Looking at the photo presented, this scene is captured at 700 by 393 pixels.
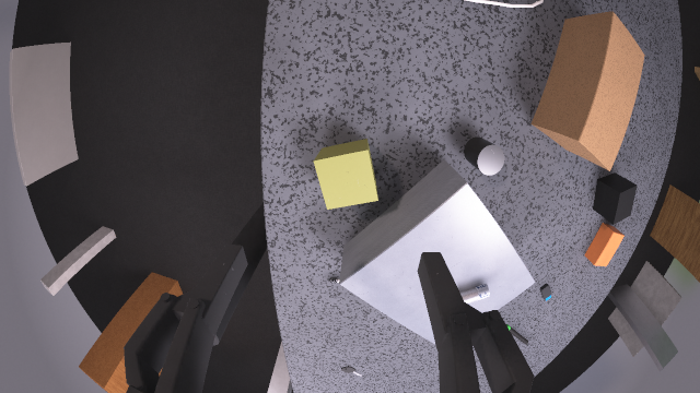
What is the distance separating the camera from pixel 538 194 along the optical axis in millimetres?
246

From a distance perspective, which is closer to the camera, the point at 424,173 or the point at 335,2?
the point at 335,2

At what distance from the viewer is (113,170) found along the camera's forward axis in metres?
1.117

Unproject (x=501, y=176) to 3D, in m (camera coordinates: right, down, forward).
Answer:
(0.165, -0.022, 0.241)

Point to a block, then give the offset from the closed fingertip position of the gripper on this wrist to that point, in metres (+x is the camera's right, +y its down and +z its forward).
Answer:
[346, 174], offset (0.007, -0.049, 0.085)

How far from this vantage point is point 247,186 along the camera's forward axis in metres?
1.112

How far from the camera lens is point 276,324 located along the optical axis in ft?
5.062

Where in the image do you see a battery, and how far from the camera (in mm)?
[476,294], 213 mm

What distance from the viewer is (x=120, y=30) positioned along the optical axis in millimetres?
755

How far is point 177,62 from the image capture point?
2.843 feet

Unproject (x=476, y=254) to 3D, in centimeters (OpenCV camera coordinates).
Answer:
(11.6, 5.4, 20.7)

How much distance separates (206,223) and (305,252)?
3.874ft

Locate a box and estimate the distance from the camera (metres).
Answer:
(432, 227), 0.197 metres

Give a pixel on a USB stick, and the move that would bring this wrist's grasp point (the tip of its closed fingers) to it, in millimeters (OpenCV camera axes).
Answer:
(546, 292), offset (331, 125, 186)

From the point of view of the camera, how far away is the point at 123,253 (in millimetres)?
1424

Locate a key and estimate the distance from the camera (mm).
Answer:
[350, 370], 413 mm

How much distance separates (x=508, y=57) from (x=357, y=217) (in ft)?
0.767

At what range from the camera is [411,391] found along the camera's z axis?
18.34 inches

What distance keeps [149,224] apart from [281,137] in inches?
63.69

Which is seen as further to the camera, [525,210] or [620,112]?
[525,210]

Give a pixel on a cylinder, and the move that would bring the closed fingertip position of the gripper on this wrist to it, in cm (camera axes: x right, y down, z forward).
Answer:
(483,155), offset (12.8, -6.7, 8.1)

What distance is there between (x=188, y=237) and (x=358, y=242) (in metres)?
1.411
